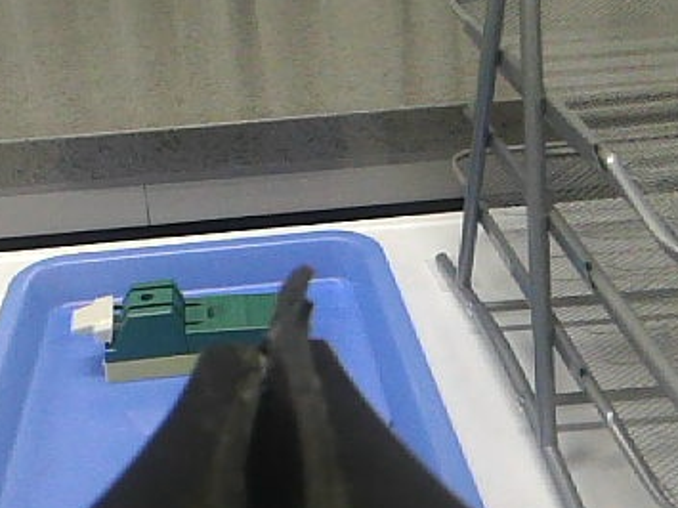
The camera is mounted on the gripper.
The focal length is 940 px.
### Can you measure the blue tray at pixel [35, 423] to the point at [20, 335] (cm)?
6.9 cm.

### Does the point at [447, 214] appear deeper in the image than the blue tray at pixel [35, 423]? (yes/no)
Yes.

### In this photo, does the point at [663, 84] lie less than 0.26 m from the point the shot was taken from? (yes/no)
No.

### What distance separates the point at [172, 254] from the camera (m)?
0.647 m.

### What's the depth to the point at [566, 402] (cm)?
53.0 cm.

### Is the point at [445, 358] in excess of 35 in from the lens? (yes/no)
No.

